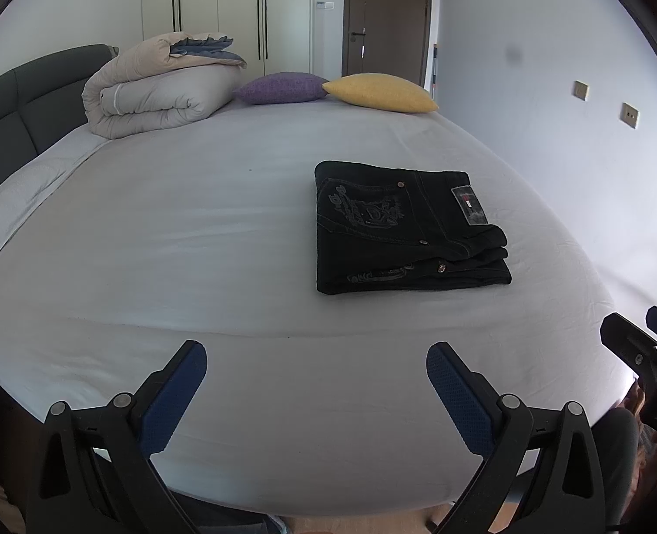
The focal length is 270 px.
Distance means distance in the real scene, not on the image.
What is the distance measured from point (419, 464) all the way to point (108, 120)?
1213 mm

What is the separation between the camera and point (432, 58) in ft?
7.025

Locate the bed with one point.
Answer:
[194,247]

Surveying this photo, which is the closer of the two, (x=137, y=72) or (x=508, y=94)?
(x=137, y=72)

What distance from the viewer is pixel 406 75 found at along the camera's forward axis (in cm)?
232.2

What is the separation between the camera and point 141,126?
0.677 meters

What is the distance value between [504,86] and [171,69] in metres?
2.004

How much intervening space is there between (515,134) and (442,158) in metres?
1.480

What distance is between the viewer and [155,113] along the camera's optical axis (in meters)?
0.656

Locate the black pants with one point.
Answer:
(407, 230)

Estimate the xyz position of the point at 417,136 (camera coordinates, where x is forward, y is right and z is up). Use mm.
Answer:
(598, 225, 325)

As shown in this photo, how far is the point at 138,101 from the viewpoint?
23.63 inches

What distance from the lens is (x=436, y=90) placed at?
234.2 centimetres

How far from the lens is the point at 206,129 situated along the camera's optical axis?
2.123ft

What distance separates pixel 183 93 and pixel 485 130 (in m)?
2.075

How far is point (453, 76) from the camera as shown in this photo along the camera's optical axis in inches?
76.41

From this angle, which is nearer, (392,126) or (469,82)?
(392,126)

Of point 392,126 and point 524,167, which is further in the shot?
point 524,167

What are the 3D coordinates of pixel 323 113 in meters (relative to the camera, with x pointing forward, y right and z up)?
(0.727, -0.013, 0.465)
